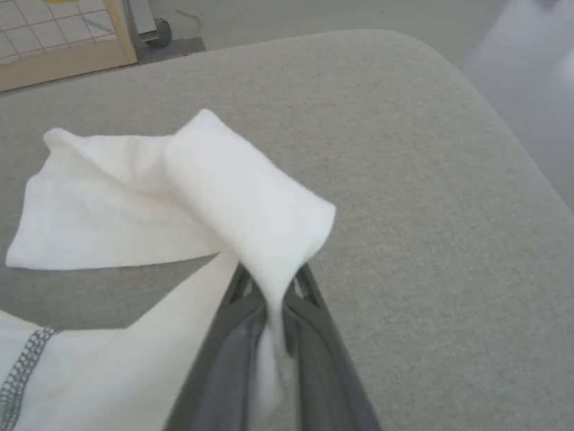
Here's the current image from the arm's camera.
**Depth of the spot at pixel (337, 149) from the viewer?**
26.0 centimetres

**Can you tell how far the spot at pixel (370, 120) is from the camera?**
27.5 centimetres

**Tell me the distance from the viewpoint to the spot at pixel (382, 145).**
26.6 centimetres

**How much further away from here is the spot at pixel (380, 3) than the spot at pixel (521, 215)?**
69.7 centimetres

